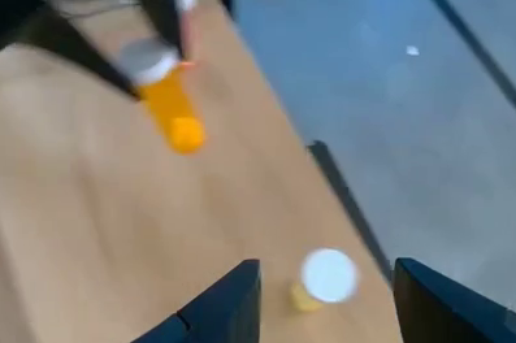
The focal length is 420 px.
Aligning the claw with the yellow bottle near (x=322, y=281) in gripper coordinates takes 3 millimetres right and 50 millimetres down.
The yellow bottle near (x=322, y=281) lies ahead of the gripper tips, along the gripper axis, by 80 millimetres.
